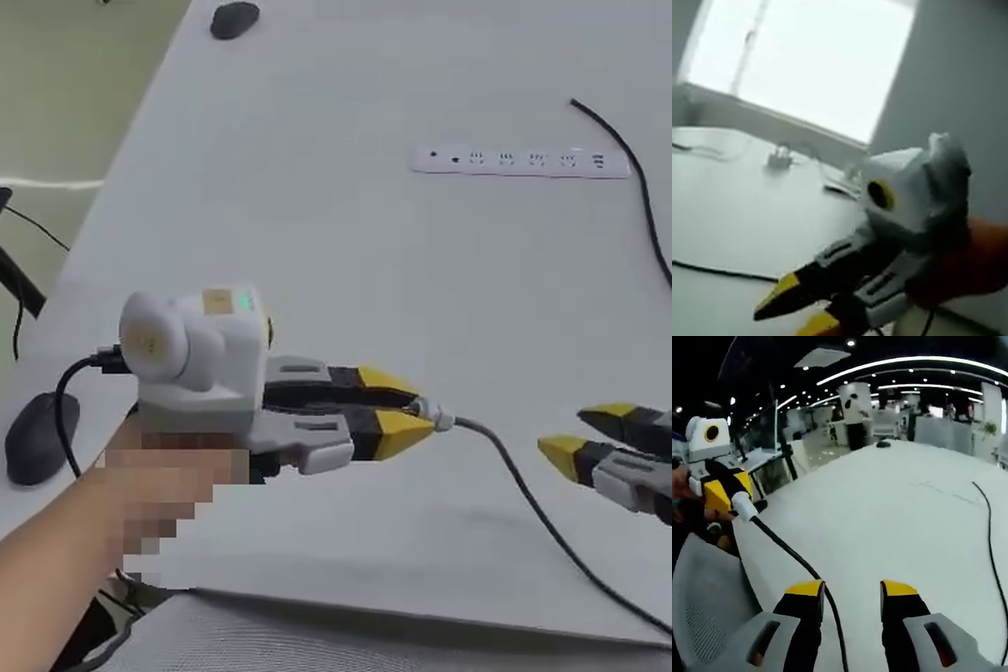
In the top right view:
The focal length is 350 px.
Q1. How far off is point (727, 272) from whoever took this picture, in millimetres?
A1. 523 millimetres.

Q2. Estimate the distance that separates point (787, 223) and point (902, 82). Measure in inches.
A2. 73.1 inches.

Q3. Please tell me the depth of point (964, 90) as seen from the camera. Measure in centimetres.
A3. 234.8 centimetres.

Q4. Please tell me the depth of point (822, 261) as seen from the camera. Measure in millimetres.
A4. 286 millimetres.

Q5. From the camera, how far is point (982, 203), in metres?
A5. 2.342 metres.

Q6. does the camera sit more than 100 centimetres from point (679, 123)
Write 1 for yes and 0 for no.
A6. 1

